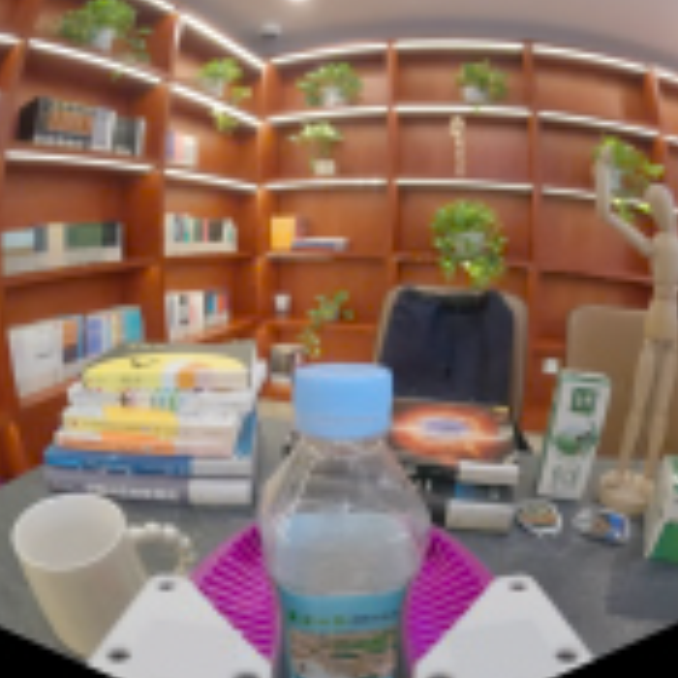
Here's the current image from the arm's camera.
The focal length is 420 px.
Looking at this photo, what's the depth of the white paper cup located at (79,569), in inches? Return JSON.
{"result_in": 6.5}
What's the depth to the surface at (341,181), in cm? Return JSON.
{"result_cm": 230.0}
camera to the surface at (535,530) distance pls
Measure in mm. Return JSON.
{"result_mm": 330}
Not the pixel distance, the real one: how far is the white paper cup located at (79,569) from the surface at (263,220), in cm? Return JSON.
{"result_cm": 249.6}
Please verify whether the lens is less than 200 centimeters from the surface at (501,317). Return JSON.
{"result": true}
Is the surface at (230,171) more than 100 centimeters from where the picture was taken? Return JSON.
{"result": true}
